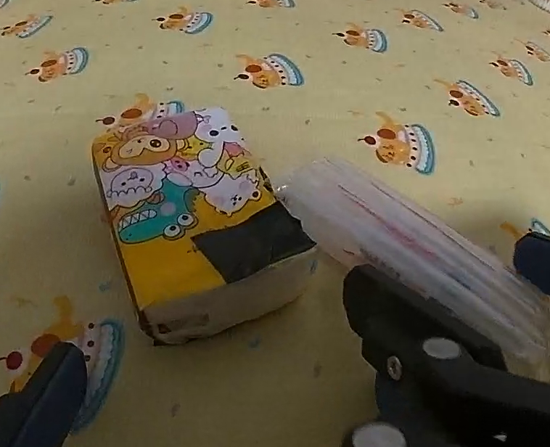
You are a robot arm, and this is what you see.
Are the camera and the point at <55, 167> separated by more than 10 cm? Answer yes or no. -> Yes.
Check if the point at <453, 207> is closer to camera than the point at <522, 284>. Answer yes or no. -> No.
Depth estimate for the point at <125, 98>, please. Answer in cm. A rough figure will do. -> 20
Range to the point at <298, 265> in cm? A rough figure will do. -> 12
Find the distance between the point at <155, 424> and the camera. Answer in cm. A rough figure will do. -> 11
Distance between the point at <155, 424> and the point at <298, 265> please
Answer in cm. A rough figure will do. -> 6
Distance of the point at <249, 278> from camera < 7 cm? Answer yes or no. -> No.
